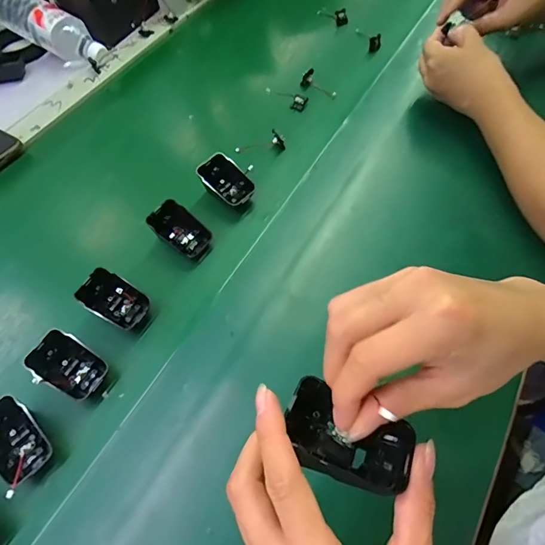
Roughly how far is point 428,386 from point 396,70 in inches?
22.70

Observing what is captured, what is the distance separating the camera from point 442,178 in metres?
0.52

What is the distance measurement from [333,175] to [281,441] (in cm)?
38.4

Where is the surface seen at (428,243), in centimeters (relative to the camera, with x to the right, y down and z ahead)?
(17.2, -3.2, 44.7)

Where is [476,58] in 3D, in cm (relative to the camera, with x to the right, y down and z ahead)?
(23.5, -24.6, 46.6)

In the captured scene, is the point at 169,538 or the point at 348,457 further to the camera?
the point at 169,538

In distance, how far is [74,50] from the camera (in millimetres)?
683

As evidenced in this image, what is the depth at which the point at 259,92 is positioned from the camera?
2.907 feet

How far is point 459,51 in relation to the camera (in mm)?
481

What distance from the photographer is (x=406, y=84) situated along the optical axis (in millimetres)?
626

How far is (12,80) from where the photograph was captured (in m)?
0.69

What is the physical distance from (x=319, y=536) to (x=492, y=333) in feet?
0.40

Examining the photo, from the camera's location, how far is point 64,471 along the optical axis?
0.37 metres

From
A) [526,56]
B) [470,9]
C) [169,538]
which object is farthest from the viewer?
[526,56]

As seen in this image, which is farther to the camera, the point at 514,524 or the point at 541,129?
the point at 541,129

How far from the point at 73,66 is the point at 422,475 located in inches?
31.35

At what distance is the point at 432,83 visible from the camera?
51.3cm

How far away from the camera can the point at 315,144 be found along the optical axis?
0.58 m

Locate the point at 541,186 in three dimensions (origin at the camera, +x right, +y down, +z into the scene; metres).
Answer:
(0.274, -0.088, 0.413)

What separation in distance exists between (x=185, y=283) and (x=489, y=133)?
39.4 cm

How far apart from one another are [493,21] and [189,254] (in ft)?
1.74

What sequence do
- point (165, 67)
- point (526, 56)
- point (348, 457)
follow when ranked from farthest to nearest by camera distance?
point (165, 67), point (526, 56), point (348, 457)

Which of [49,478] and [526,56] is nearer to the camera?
[49,478]
